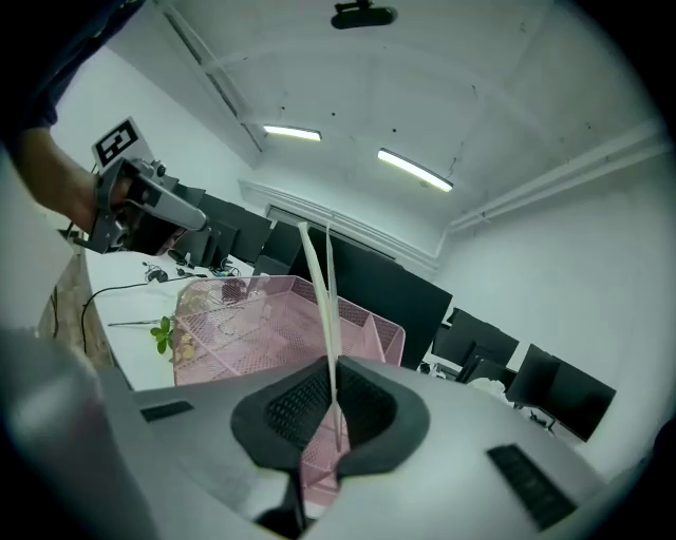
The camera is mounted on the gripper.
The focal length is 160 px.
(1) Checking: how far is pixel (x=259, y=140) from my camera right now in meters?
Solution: 3.15
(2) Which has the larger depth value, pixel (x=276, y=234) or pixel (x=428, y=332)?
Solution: pixel (x=276, y=234)
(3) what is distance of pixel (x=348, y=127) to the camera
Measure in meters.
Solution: 2.16
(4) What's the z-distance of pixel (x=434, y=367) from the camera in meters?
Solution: 0.73
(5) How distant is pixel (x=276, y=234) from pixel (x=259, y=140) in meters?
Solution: 4.17
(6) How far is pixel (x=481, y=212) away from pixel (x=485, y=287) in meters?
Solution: 1.20
